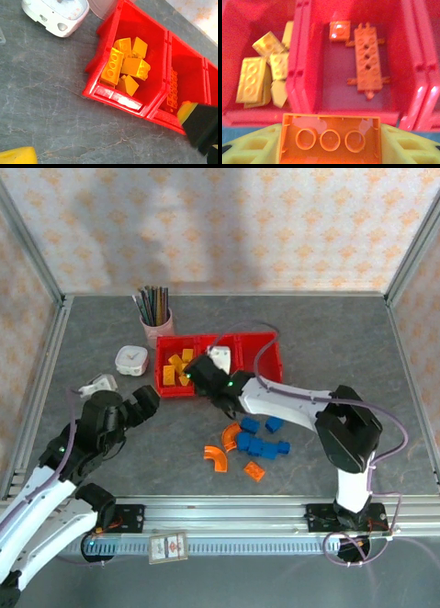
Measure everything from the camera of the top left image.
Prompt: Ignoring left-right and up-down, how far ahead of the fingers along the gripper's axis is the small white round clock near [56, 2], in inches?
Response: 9.4 inches

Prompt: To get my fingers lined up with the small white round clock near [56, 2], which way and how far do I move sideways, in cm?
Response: 10.4 centimeters left

